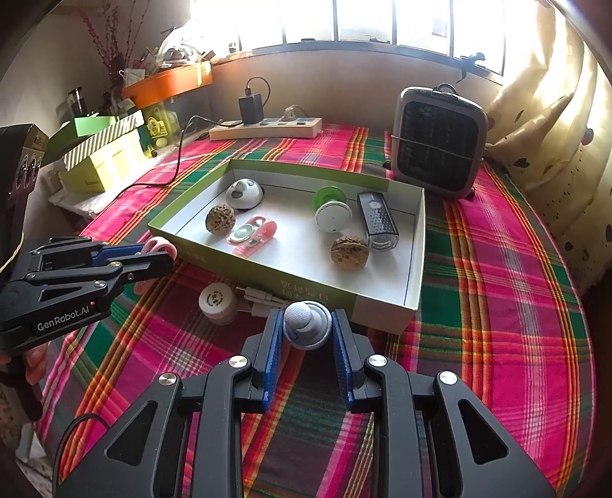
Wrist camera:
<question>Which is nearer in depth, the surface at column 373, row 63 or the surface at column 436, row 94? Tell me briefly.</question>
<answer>The surface at column 436, row 94, it seems.</answer>
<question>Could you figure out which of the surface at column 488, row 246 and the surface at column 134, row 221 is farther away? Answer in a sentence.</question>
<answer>The surface at column 134, row 221 is the farther one.</answer>
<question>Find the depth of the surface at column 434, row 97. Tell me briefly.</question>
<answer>Around 7 in.</answer>
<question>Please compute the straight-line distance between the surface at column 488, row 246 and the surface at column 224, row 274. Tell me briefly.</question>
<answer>Estimated: 10 in.</answer>
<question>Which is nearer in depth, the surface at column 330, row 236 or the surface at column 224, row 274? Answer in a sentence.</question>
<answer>That would be the surface at column 224, row 274.</answer>
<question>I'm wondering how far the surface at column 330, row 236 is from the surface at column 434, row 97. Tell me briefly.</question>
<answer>Roughly 8 in in a straight line.</answer>
